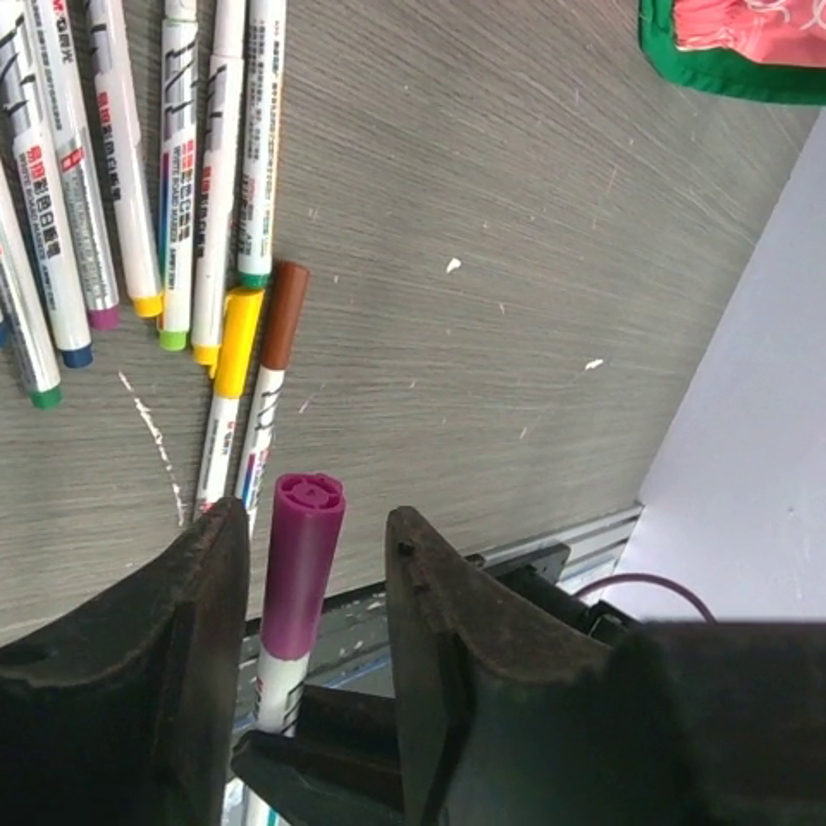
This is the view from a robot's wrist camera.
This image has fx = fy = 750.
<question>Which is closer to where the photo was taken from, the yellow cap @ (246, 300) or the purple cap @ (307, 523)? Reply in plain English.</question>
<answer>Between the yellow cap @ (246, 300) and the purple cap @ (307, 523), the lens is nearest to the purple cap.</answer>
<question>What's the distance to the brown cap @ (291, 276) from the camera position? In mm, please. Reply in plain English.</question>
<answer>The distance from the camera to the brown cap @ (291, 276) is 275 mm.</answer>
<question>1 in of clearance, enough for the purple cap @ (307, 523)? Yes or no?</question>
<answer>Yes</answer>
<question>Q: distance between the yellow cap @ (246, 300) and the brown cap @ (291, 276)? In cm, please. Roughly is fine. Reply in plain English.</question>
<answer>The estimated distance from the brown cap @ (291, 276) to the yellow cap @ (246, 300) is 2 cm.</answer>
